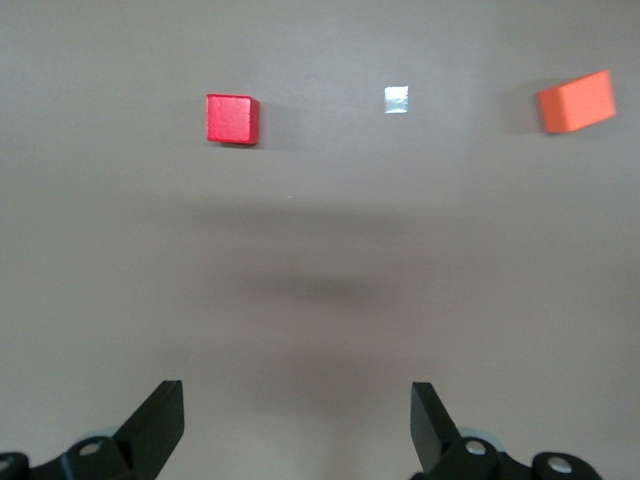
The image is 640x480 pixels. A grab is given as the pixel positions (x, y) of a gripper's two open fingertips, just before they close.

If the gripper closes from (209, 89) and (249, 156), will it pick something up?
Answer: Yes

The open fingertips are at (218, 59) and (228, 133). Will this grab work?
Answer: No

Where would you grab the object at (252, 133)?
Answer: [[204, 117], [267, 122]]

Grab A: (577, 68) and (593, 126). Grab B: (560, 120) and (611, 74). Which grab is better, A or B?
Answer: A

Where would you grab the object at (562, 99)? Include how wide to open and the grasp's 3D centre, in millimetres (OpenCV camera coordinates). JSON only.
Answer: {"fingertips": [[562, 140], [576, 66]], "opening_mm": 79, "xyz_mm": [280, -160, 438]}

